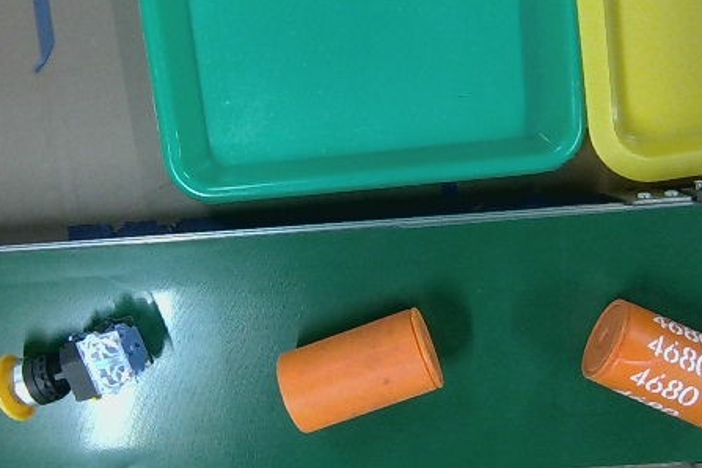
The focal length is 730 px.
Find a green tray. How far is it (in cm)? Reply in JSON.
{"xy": [340, 47], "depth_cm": 44.3}
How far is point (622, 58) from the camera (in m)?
0.438
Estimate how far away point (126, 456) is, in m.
0.433
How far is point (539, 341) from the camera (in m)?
0.411
